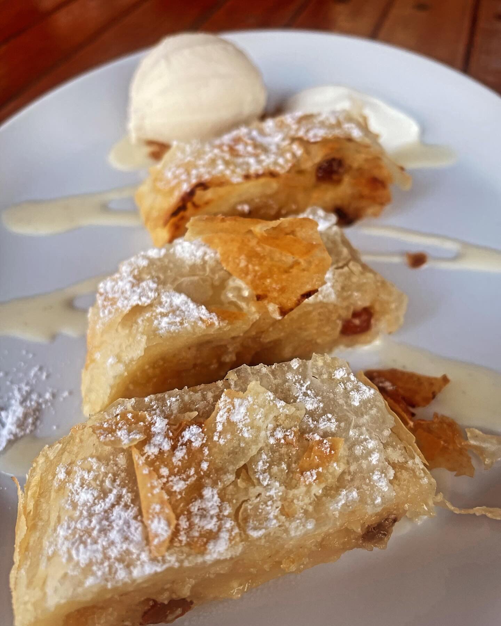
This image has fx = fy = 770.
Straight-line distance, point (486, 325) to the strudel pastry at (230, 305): seventy-nine millimetres.
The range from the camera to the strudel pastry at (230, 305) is two hundred eleven millimetres.
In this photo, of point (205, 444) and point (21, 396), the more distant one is point (21, 396).
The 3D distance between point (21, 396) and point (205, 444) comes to sixty-seven millimetres.
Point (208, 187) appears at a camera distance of two hundred thirty-eight millimetres.
